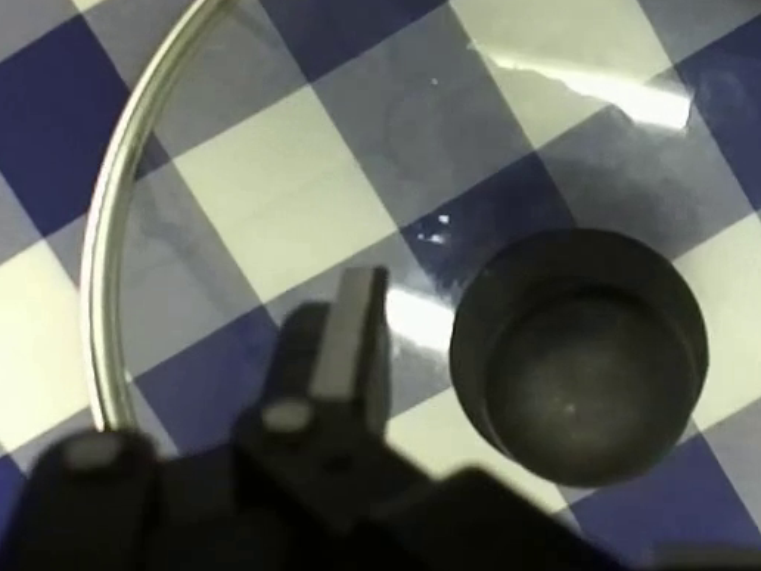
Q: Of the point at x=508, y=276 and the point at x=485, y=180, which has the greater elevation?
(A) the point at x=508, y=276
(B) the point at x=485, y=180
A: (A)
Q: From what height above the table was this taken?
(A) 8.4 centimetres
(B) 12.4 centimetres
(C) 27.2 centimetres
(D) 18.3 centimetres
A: (C)
